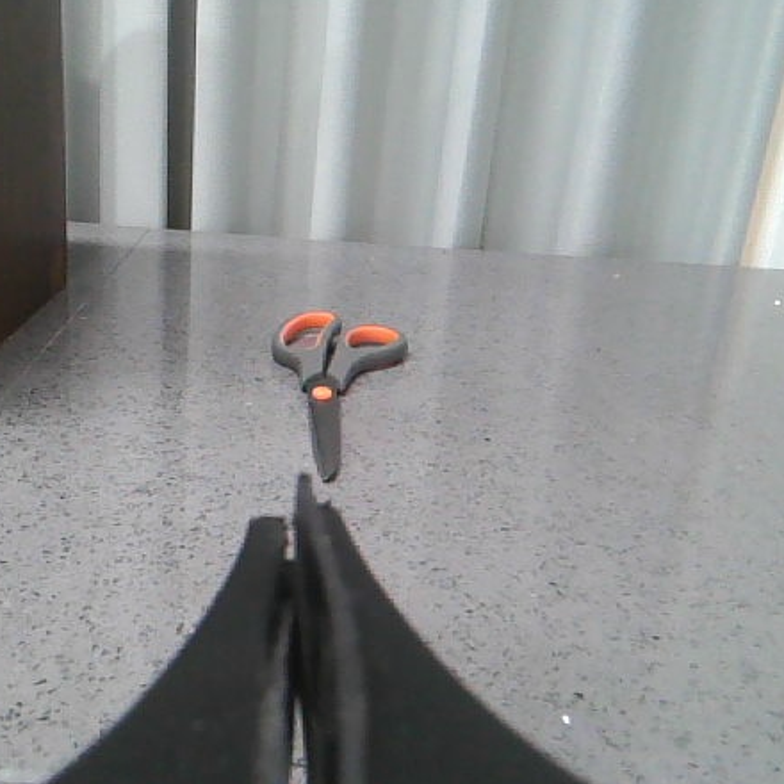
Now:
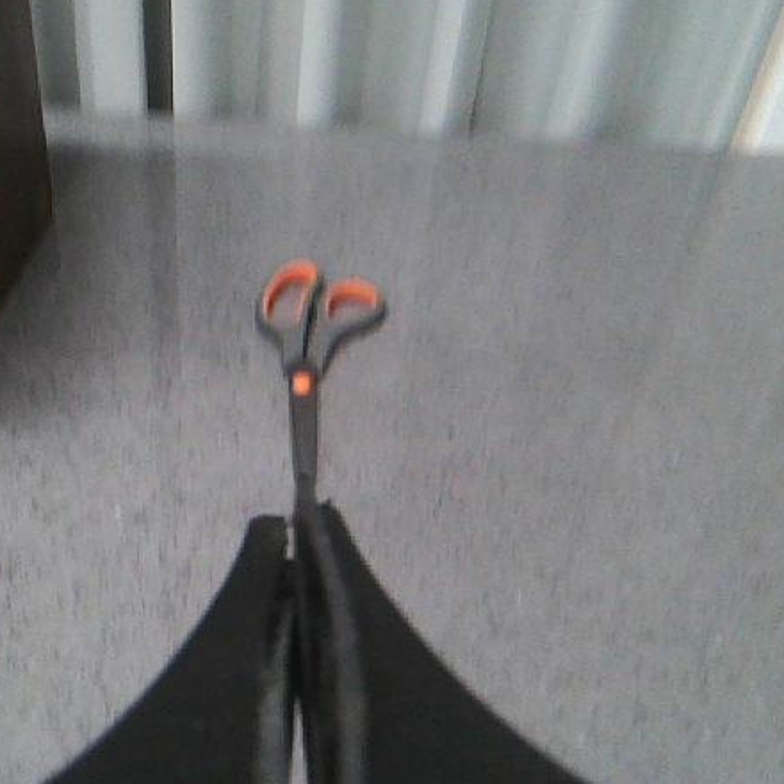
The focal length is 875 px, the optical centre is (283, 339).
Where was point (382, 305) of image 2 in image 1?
[404, 344]
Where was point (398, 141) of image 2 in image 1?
[410, 253]
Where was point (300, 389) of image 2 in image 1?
[321, 396]
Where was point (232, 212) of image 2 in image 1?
[247, 288]
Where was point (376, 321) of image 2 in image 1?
[399, 356]
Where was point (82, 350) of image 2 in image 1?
[88, 368]
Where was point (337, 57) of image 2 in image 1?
[349, 175]
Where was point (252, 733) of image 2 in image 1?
on the gripper
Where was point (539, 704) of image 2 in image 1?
[622, 658]
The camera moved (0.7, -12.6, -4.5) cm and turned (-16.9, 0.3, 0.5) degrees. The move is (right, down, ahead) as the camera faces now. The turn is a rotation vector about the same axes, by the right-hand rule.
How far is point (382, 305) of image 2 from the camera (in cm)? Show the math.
Match in image 1: (404, 344)
Lens distortion: small
With the camera's turn undone = (404, 344) rotated by (16.9, -0.3, -0.5) degrees = (403, 78)
Parallax in y = 78 − 305 = -227 px
Pixels from centre = 78 − 339 = -261 px
Depth = (focal length × move down − pixels from centre × move ahead) / parallax = (875 × (-12.6) − (-261) × (-4.5)) / (-227) = (-11025 − 1174.5) / (-227) = -12199.5 / (-227) = 53.7 cm
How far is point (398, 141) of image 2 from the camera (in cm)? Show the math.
Match in image 1: (410, 253)
Lens distortion: small
With the camera's turn undone = (410, 253) rotated by (16.9, -0.3, -0.5) degrees = (413, -25)
Parallax in y = -25 − 141 = -166 px
Pixels from centre = -25 − 339 = -364 px
Depth = (focal length × move down − pixels from centre × move ahead) / parallax = (875 × (-12.6) − (-364) × (-4.5)) / (-166) = (-11025 − 1638) / (-166) = -12663 / (-166) = 76.3 cm
